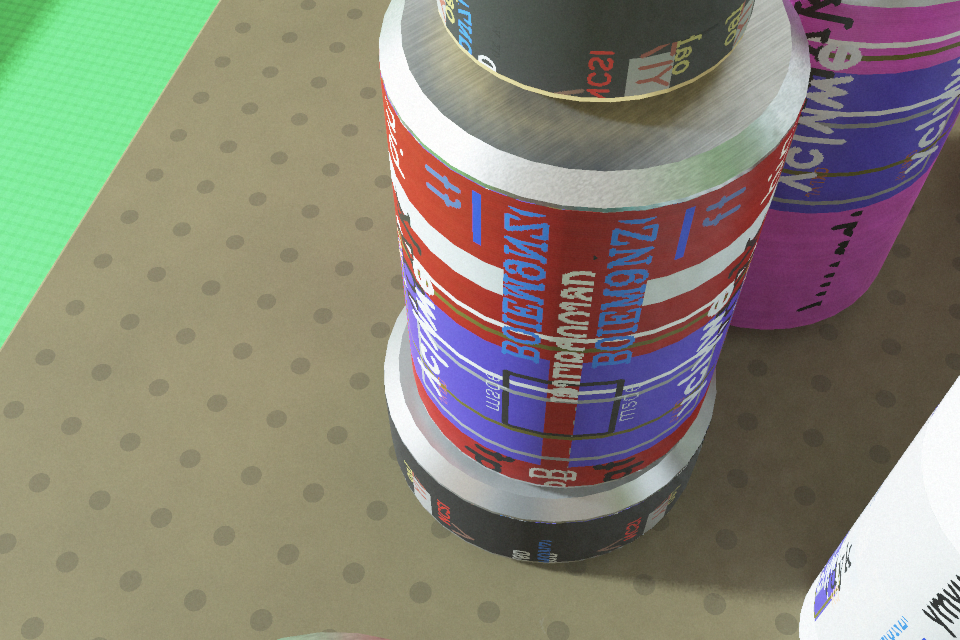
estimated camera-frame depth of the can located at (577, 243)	177 mm
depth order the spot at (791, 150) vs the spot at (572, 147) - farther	the spot at (791, 150)
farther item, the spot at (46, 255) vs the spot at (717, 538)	the spot at (46, 255)
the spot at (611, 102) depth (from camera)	176 mm
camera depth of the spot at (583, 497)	258 mm
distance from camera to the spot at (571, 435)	232 mm
